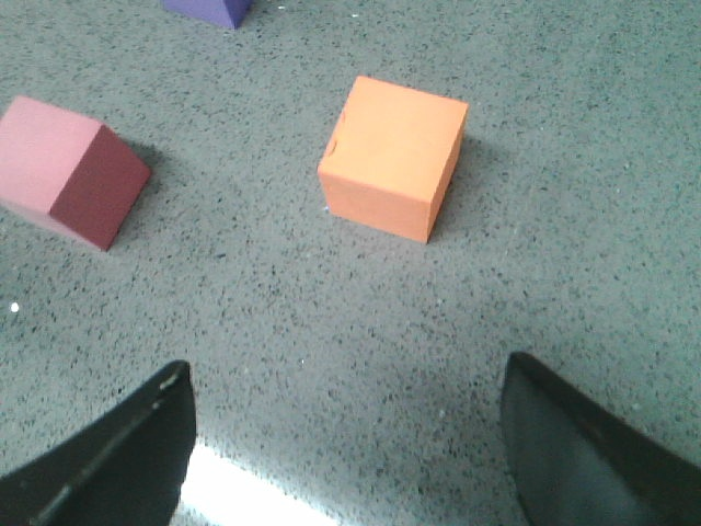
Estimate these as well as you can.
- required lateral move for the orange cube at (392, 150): Right.
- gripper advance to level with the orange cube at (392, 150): 0.175 m.
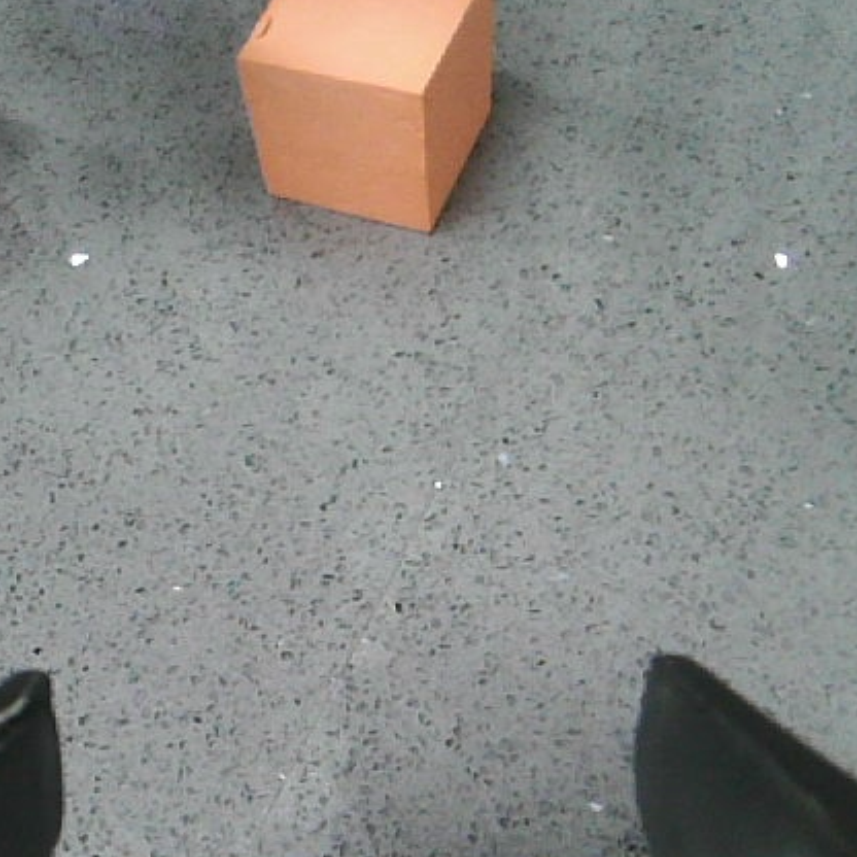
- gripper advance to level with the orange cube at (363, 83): 0.221 m.
